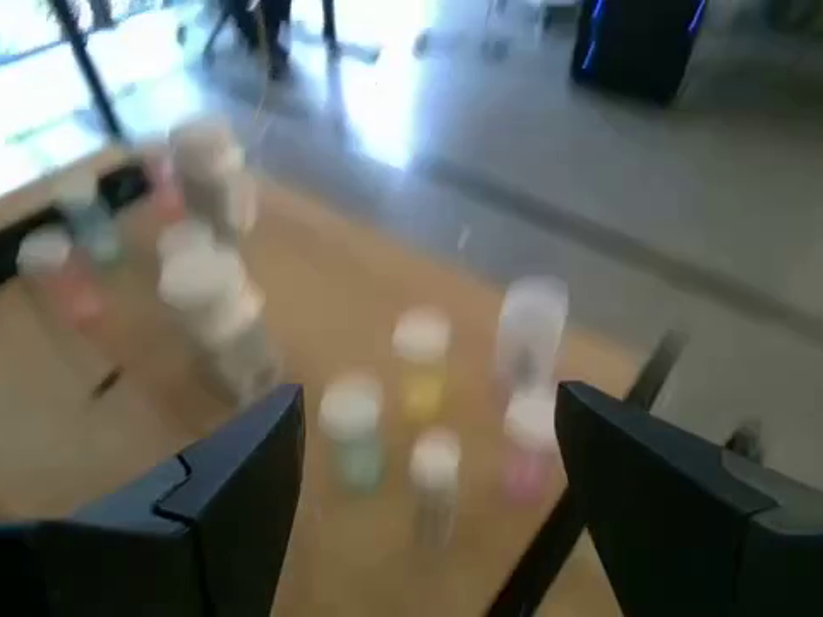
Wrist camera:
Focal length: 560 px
Moving straight along its axis, the tool tip reaches the level of the white-capped translucent plastic bottle at (534,348) after 0.179 m.
Seen from the wrist camera, the white-capped translucent plastic bottle at (534,348) is offset from the fingertips by 0.069 m right.
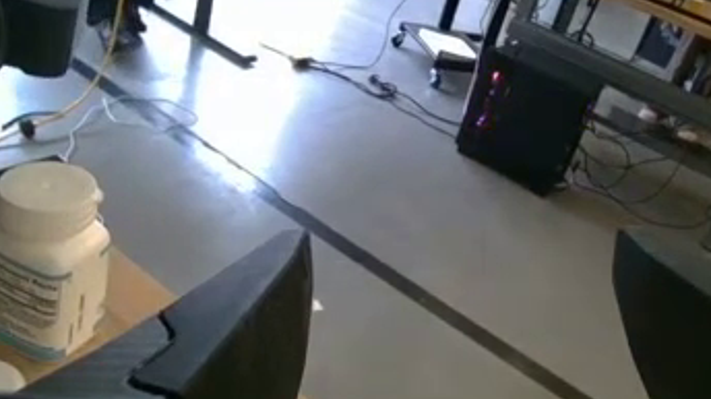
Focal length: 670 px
Moving straight along its axis, the tool tip reaches the level of the white bottle at (46,240) after 0.154 m.
Seen from the wrist camera, the white bottle at (46,240) is offset from the fingertips by 0.166 m left.
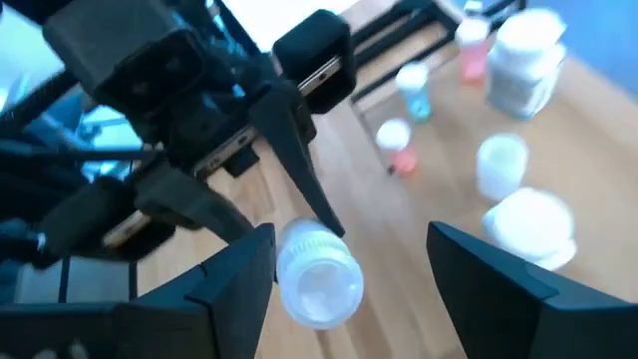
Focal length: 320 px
Moving straight along its axis, the tool tip reaches the level of the white bottle at (525,58) after 0.163 m.
Seen from the wrist camera, the white bottle at (525,58) is offset from the fingertips by 0.141 m right.
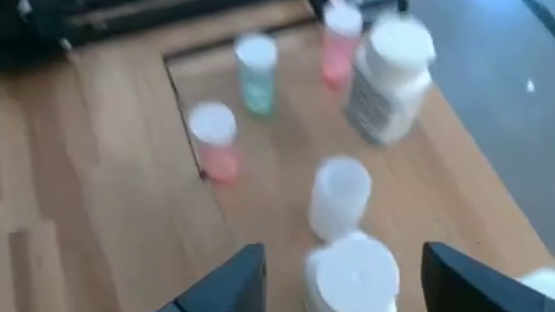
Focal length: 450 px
Moving straight along its axis, the tool tip reaches the level of the white bottle at (390,86) after 0.192 m.
Seen from the wrist camera, the white bottle at (390,86) is offset from the fingertips by 0.041 m right.
